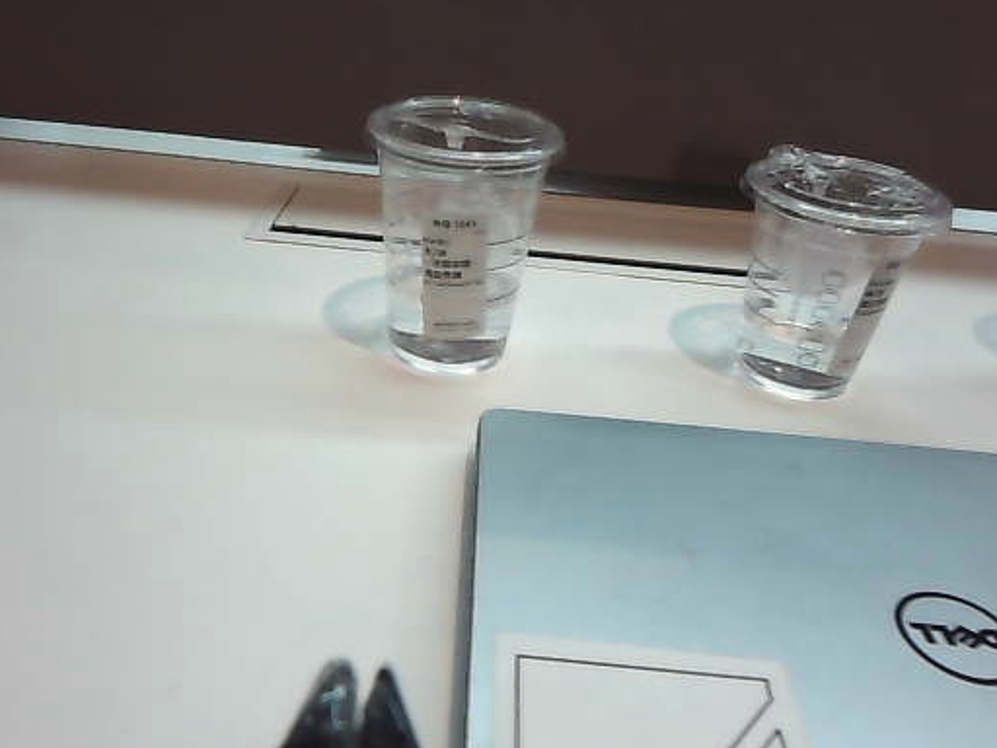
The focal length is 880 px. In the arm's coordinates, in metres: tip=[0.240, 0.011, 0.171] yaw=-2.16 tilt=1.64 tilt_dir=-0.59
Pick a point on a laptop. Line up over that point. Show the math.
Laptop: pixel (746, 538)
Where the gripper would land: below the picture
Gap right in the picture ≈ 0.127 m
Gap up in the picture ≈ 0.200 m
Picture right, in the arm's axes = (cos(yaw), sin(yaw)) = (cos(-2.16), sin(-2.16)) = (-0.556, -0.831)
Picture up, in the arm's axes = (-sin(yaw), cos(yaw)) = (0.831, -0.556)
Move = gap right × picture right + gap up × picture up = 0.127 × (-0.556, -0.831) + 0.200 × (0.831, -0.556) = (0.096, -0.217) m
Goal = tip + move = (0.240, 0.011) + (0.096, -0.217) = (0.336, -0.206) m
Distance to move = √(0.096² + (-0.217)²) = 0.237 m
Already lined up (within 0.02 m)? 0.237 ≥ 0.02, so no
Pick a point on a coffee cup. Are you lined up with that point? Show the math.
Coffee cup: pixel (832, 279)
Where the gripper would land: below the picture
Gap right in the picture ≈ 0.195 m
Gap up in the picture ≈ 0.328 m
Picture right, in the arm's axes = (cos(yaw), sin(yaw)) = (cos(-2.16), sin(-2.16)) = (-0.556, -0.831)
Picture up, in the arm's axes = (-sin(yaw), cos(yaw)) = (0.831, -0.556)
Move = gap right × picture right + gap up × picture up = 0.195 × (-0.556, -0.831) + 0.328 × (0.831, -0.556) = (0.164, -0.344) m
Goal = tip + move = (0.240, 0.011) + (0.164, -0.344) = (0.404, -0.333) m
Distance to move = √(0.164² + (-0.344)²) = 0.381 m
Lined up (within 0.02 m)? 0.381 ≥ 0.02, so no
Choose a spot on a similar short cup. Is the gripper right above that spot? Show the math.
Similar short cup: pixel (458, 240)
Where the gripper would land: below the picture
Gap right in the picture ≈ 0.016 m
Gap up in the picture ≈ 0.326 m
Picture right, in the arm's axes = (cos(yaw), sin(yaw)) = (cos(-2.16), sin(-2.16)) = (-0.556, -0.831)
Picture up, in the arm's axes = (-sin(yaw), cos(yaw)) = (0.831, -0.556)
Move = gap right × picture right + gap up × picture up = 0.016 × (-0.556, -0.831) + 0.326 × (0.831, -0.556) = (0.262, -0.195) m
Goal = tip + move = (0.240, 0.011) + (0.262, -0.195) = (0.502, -0.184) m
Distance to move = √(0.262² + (-0.195)²) = 0.327 m
Lined up (within 0.02 m)? 0.327 ≥ 0.02, so no
